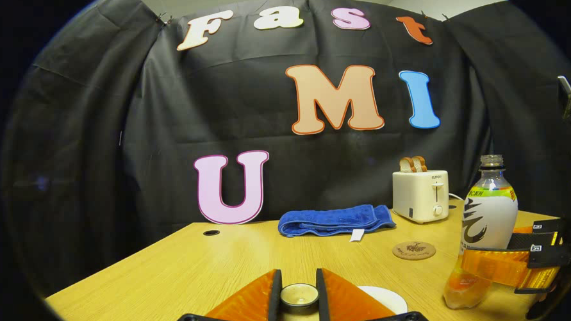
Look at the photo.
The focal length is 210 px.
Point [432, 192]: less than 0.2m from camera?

No

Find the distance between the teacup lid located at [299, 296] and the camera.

About 0.082m

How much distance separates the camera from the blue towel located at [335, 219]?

About 0.571m

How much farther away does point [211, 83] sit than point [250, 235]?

About 0.279m

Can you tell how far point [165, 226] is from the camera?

About 0.741m

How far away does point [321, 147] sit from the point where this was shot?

About 0.771m

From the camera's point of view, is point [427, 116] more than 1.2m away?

No

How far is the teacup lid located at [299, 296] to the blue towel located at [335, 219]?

About 0.524m

